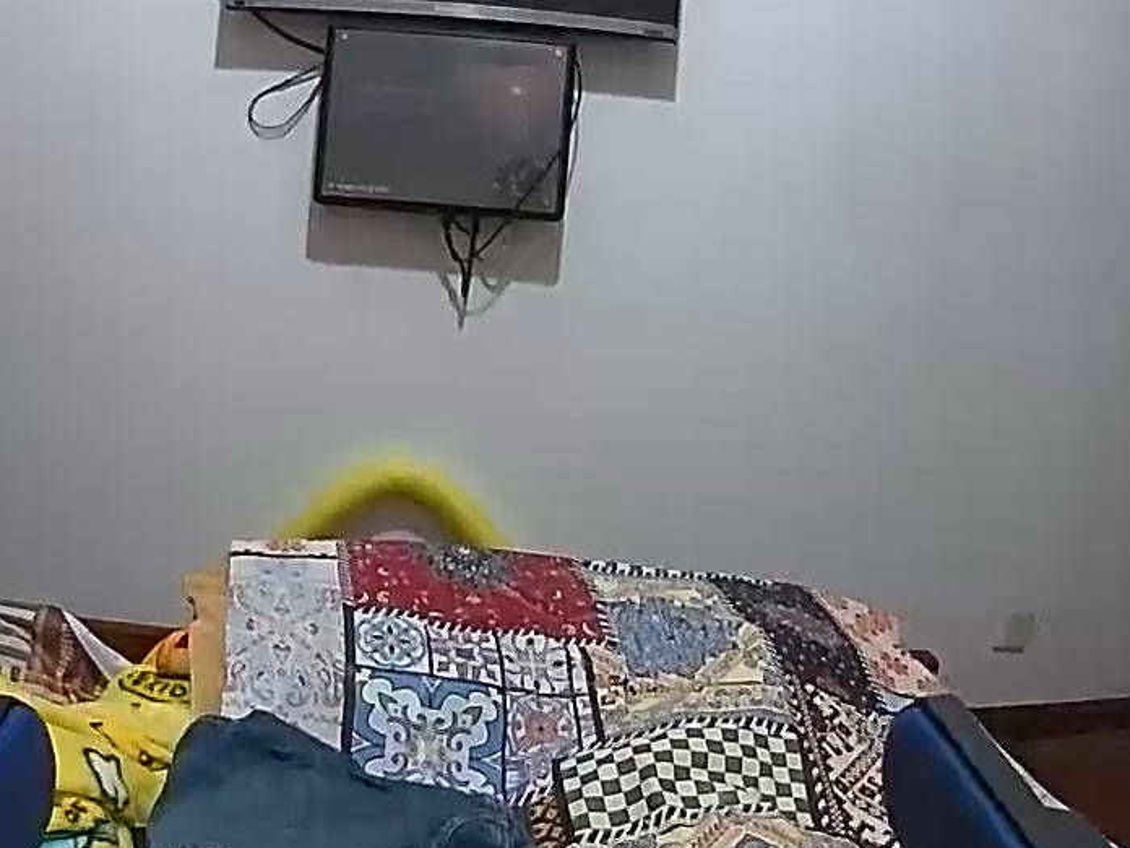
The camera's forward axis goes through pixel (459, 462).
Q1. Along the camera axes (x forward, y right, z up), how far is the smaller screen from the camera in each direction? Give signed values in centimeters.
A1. (146.8, -3.6, 46.0)

